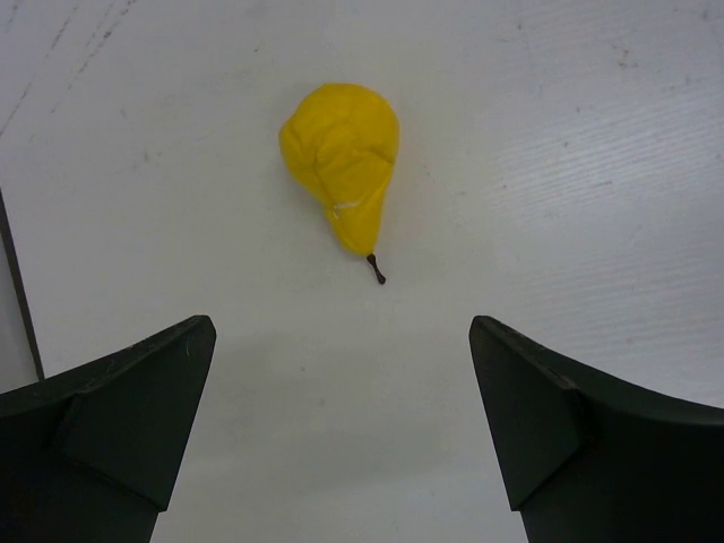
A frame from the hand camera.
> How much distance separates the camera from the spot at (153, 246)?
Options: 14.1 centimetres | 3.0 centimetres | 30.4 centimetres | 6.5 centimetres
30.4 centimetres
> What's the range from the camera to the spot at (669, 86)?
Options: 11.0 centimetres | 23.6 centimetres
23.6 centimetres
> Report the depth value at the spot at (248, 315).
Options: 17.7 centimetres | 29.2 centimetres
29.2 centimetres
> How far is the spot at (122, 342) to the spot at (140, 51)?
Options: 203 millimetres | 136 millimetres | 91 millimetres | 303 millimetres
203 millimetres
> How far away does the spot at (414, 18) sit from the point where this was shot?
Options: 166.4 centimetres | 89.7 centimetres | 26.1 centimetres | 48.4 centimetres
26.1 centimetres
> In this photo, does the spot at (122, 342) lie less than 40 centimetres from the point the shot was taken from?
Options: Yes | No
Yes
